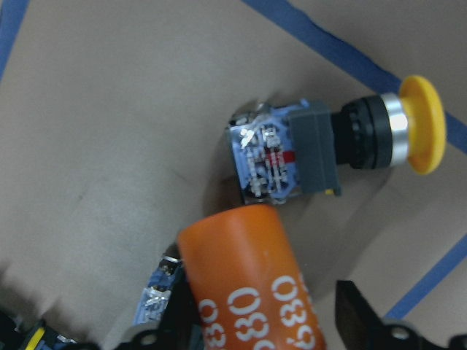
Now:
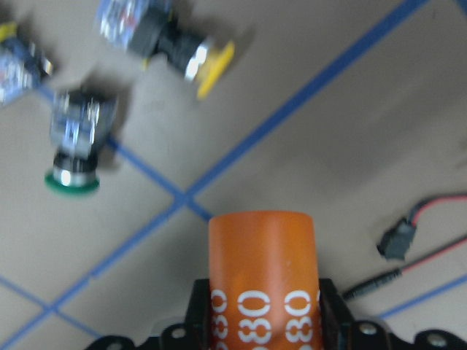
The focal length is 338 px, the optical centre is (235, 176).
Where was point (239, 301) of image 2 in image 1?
moved
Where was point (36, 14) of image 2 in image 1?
[63, 310]
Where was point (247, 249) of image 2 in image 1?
moved
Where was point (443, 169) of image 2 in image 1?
out of view
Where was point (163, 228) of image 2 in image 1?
out of view
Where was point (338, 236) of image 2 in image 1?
out of view
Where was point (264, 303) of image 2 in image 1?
moved
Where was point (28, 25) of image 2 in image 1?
[56, 320]
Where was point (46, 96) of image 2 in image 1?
out of view
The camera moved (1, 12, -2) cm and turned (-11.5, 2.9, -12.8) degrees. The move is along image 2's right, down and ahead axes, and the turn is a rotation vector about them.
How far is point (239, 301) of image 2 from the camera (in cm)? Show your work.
In image 1: it moved, so can't triangulate
Depth by eye: about 12.4 cm
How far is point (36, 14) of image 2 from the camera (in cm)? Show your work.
In image 1: (63, 310)
Lens distortion: small
Corrected for the turn = (63, 310) rotated by (11.5, -2.9, 12.8) degrees = (32, 198)
Shift in y = 198 - 14 = 184 px
Pixels from centre = 198 - 176 = 22 px
Depth = (focal length * move down - pixels from centre * move ahead) / shift = (338 * 12 - 22 * (-2)) / 184 = (4056 - (-44)) / 184 = 4100 / 184 = 22.3 cm
